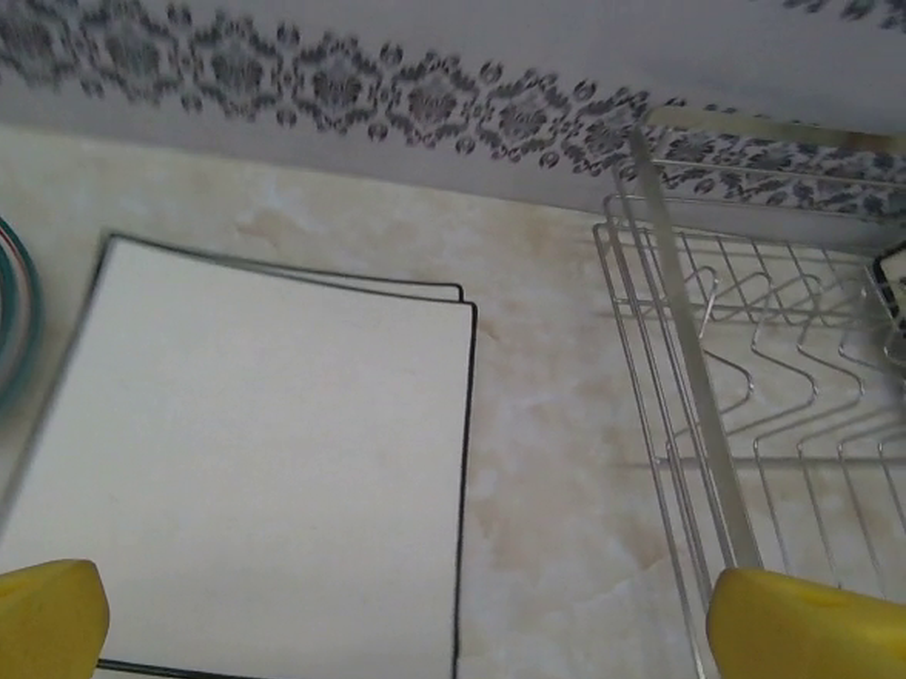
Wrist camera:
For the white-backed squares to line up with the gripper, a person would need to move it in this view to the right.
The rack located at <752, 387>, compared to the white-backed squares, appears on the right side in the image.
